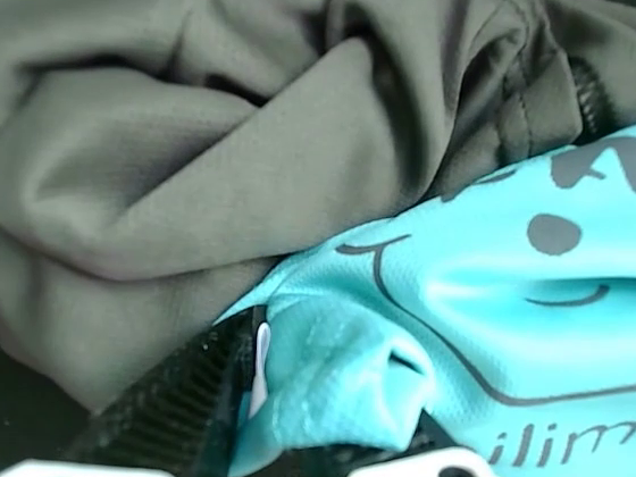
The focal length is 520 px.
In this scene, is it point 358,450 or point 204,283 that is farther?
point 204,283

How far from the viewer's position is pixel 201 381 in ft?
0.33

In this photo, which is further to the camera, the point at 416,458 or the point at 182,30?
the point at 182,30

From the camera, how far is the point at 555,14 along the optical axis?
0.13 meters

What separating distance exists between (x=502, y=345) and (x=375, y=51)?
72 millimetres

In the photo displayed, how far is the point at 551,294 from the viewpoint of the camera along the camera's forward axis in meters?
0.12

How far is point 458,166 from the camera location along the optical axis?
0.13 m

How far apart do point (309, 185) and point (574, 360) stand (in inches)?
2.71

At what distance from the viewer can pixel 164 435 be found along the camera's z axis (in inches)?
3.36

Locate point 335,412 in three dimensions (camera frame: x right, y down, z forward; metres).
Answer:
(0.003, 0.030, 0.089)

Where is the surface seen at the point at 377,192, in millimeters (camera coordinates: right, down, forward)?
(14, -11, 126)

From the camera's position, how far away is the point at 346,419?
0.287 ft

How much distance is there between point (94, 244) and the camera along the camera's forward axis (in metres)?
0.11

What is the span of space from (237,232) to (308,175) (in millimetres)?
21

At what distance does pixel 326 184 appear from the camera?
0.12m

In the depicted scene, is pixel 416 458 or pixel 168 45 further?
pixel 168 45

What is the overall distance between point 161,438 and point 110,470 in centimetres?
1.2
